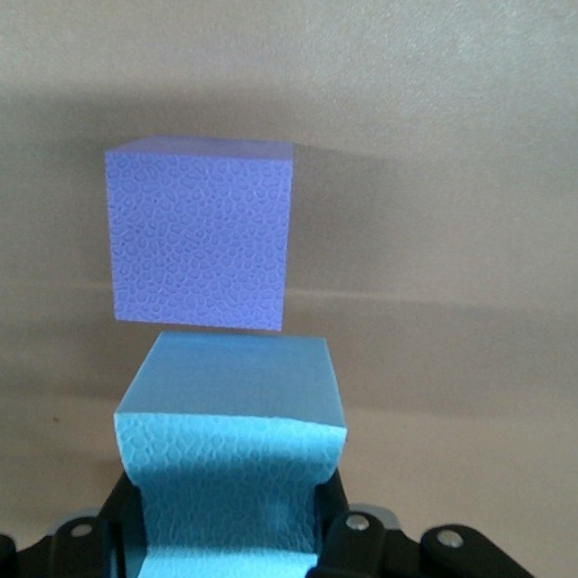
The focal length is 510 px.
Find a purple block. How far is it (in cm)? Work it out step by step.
Pixel: (198, 206)
Edges: (109, 227), (287, 236)
Apparent size = √((287 − 109)² + (236 − 227)²) = 178 px
True size ≈ 6.0 cm
Depth = focal length × true size / apparent size = 510 × 6.0 / 178 = 17.2 cm
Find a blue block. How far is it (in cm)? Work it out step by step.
Pixel: (229, 423)
Edges: (125, 466), (332, 472)
Apparent size = √((332 − 125)² + (472 − 466)²) = 207 px
True size ≈ 5.4 cm
Depth = focal length × true size / apparent size = 510 × 5.4 / 207 = 13.3 cm
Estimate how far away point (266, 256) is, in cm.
17.2
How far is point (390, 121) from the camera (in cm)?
21.1
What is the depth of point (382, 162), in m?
0.218
